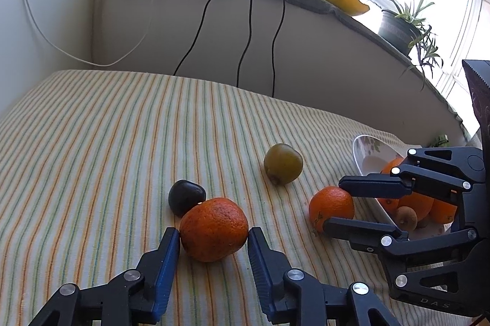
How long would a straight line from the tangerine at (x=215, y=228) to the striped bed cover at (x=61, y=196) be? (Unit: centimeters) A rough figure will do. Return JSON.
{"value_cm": 11}

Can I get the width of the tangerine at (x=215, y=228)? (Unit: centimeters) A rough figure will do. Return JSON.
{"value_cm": 4}

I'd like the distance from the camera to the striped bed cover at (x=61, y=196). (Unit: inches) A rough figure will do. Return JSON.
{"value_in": 5}

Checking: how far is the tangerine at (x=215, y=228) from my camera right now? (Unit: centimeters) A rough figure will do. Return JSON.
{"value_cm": 11}

